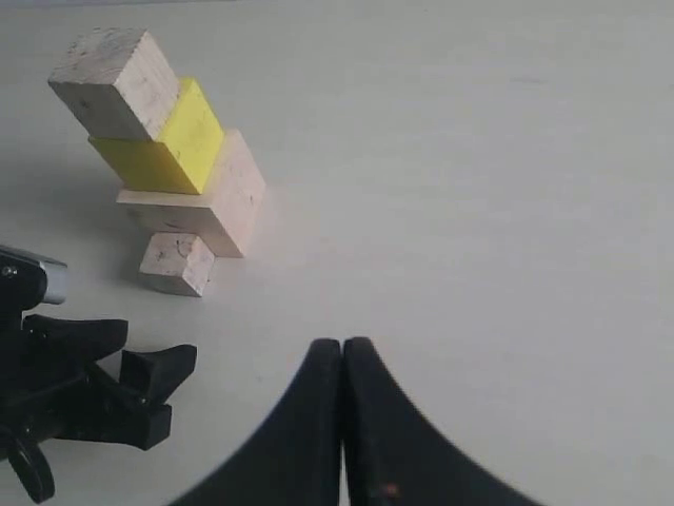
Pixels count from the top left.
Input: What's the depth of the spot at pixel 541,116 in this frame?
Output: 0.466m, roughly.
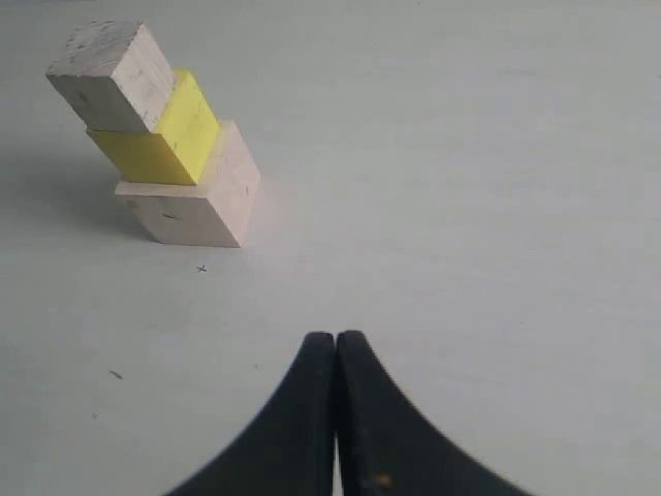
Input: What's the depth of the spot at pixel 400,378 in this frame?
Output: 0.363m, roughly.
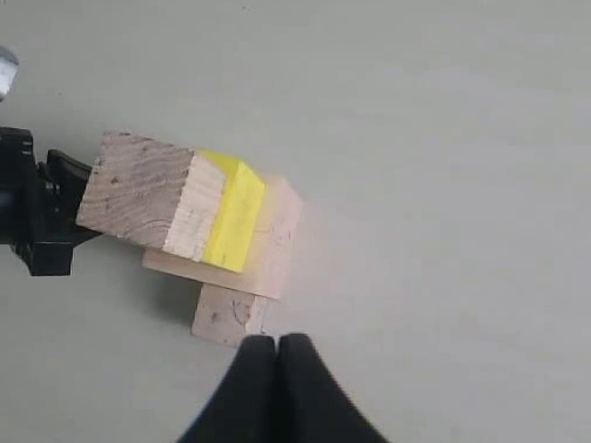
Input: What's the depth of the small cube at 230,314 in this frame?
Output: 0.404m, roughly.
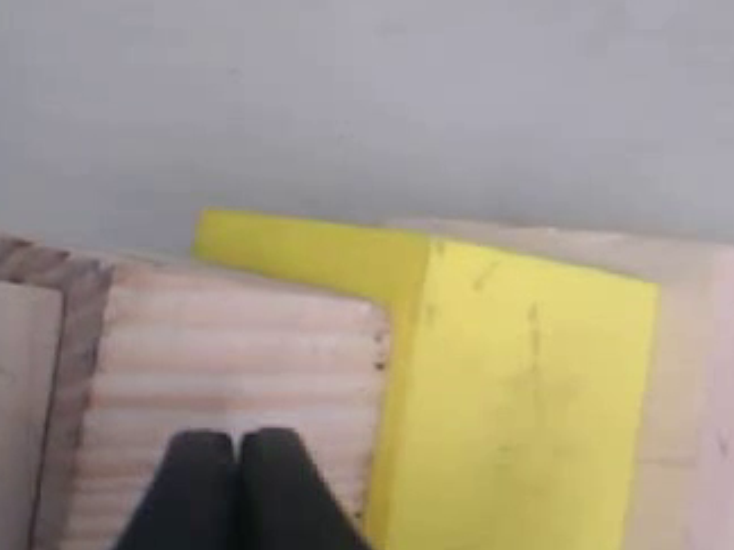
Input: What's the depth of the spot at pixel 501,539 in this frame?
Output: 0.184m, roughly.
